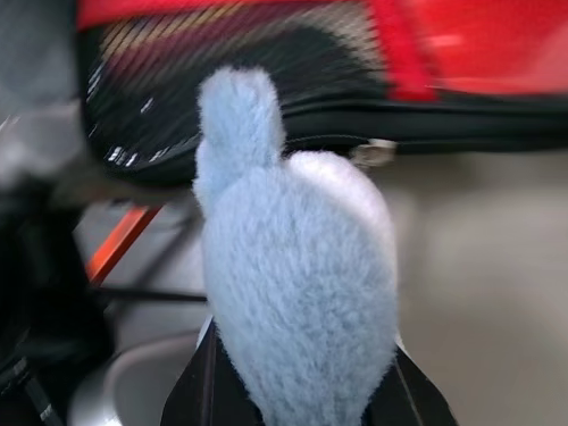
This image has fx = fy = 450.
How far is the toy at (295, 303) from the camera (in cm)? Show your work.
True size ≈ 2.8 cm
Opposite edges: (212, 314), (397, 291)
Apparent size = √((397 - 212)² + (314 - 291)²) = 186 px
Depth = focal length · true size / apparent size = 450 · 2.8 / 186 = 6.8 cm
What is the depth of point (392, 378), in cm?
6.7
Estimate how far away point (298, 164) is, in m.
0.07
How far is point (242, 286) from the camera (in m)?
0.06
